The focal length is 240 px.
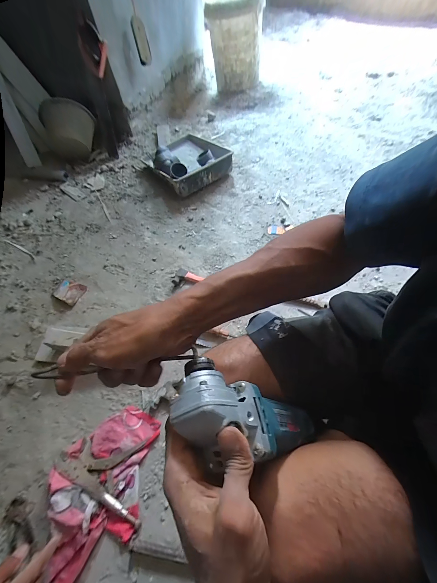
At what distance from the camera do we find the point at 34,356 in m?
0.657

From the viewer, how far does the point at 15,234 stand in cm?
90.7

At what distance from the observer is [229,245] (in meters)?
0.806

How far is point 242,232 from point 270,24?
6.202 ft

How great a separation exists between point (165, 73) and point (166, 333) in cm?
154.6

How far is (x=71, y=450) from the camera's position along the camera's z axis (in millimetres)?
529

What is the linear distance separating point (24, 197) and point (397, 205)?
4.328ft

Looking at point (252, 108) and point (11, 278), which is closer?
point (11, 278)

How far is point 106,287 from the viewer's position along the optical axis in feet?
2.475

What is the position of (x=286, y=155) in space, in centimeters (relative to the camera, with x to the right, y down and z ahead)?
(29.6, -59.5, 103.8)

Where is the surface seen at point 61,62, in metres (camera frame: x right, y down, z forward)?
(-0.661, -0.963, 0.994)

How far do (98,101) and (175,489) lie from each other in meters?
1.371

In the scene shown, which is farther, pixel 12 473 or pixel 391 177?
pixel 12 473

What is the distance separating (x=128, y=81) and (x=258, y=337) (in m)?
1.287

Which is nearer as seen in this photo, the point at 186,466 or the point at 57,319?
the point at 186,466

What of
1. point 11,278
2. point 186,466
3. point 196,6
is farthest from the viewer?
point 196,6

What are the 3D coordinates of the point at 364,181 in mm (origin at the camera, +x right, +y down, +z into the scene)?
(149, -113, 243)

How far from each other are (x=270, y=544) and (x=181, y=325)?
0.599ft

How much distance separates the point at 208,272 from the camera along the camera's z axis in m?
0.759

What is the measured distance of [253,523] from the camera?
0.148 meters

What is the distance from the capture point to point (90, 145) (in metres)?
1.181

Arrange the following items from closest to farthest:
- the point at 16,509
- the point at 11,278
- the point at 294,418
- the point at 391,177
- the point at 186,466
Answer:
the point at 186,466 → the point at 391,177 → the point at 294,418 → the point at 16,509 → the point at 11,278

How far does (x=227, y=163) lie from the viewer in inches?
36.11
